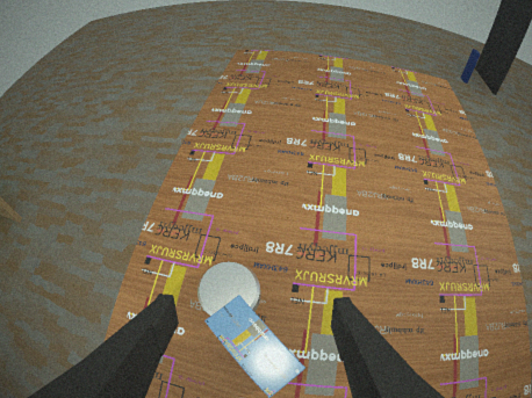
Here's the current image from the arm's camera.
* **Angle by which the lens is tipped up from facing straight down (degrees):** 35
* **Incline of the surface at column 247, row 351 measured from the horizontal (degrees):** 0
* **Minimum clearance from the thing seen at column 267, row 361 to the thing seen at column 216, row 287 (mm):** 6
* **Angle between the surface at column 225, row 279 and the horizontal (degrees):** 0
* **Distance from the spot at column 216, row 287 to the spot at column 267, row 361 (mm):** 166
